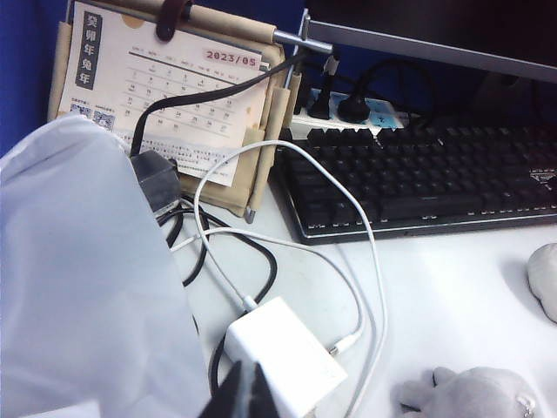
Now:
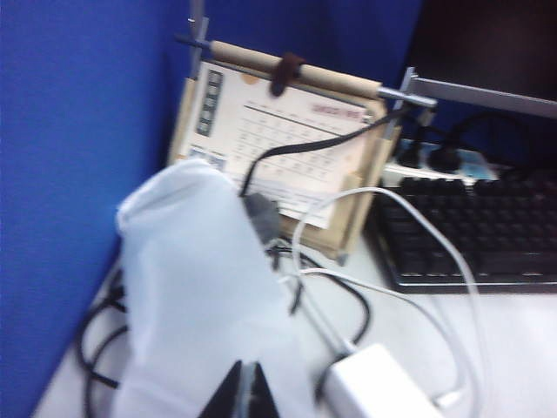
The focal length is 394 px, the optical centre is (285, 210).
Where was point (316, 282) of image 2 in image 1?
[221, 241]
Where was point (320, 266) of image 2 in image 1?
[226, 224]
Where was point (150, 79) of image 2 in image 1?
[13, 23]
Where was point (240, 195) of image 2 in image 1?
[132, 154]
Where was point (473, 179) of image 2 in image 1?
[380, 129]
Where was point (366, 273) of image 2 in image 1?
[274, 229]
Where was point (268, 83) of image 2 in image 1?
[154, 26]
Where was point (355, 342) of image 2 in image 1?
[260, 298]
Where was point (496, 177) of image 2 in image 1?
[402, 125]
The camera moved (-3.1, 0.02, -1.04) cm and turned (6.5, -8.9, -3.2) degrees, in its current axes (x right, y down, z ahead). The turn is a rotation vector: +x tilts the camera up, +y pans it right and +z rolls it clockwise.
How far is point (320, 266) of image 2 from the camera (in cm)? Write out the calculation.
Match in image 1: (226, 224)
Lens distortion: small
Corrected for the turn = (226, 224) rotated by (-6.5, 8.9, 3.2) degrees = (285, 267)
Disparity in x = 285 − 320 = -35 px
Pixels from centre = 285 − 285 = 0 px
Depth = (focal length × move right − pixels from centre × move ahead) ÷ disparity = (394 × (-3.1) − 0 × (-1.04)) ÷ (-35) = (-1221.4 − 0) ÷ (-35) = -1221.4 ÷ (-35) = 34.9 cm
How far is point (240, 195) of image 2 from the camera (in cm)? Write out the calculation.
Match in image 1: (132, 154)
Lens distortion: small
Corrected for the turn = (132, 154) rotated by (-6.5, 8.9, 3.2) degrees = (202, 194)
Disparity in x = 202 − 240 = -38 px
Pixels from centre = 202 − 285 = -83 px
Depth = (focal length × move right − pixels from centre × move ahead) ÷ disparity = (394 × (-3.1) − (-83) × (-1.04)) ÷ (-38) = (-1221.4 − 86.32) ÷ (-38) = -1307.72 ÷ (-38) = 34.4 cm
